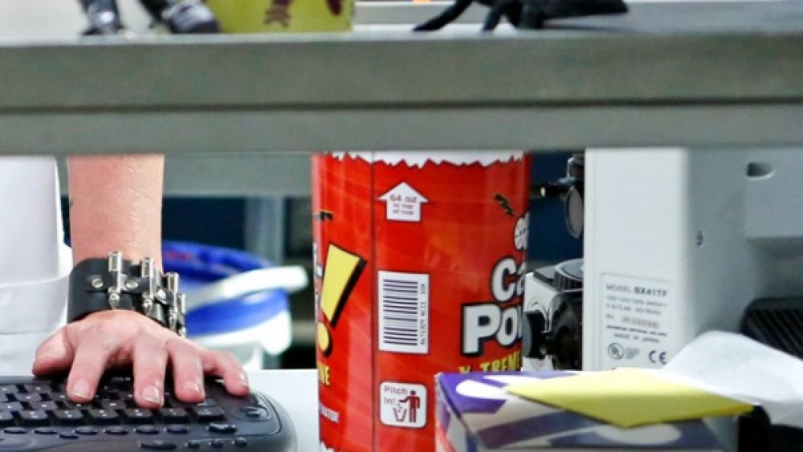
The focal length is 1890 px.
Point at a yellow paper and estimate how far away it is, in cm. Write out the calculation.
Location: (628, 397)
Endpoints: (505, 388), (751, 407)
Apparent span = sqrt((751 - 505)^2 + (407 - 388)^2) = 247 px
True span ≈ 10.3 cm
Distance = focal length * true span / apparent span = 1890 * 10.3 / 247 = 78.8 cm
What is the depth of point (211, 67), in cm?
63.8
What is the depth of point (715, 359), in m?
0.837
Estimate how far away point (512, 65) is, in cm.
64.1
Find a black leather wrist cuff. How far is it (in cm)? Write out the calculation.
Location: (126, 291)
Endpoints: (70, 280), (185, 302)
Apparent span = sqrt((185 - 70)^2 + (302 - 280)^2) = 117 px
True span ≈ 6.9 cm
Distance = focal length * true span / apparent span = 1890 * 6.9 / 117 = 111.5 cm
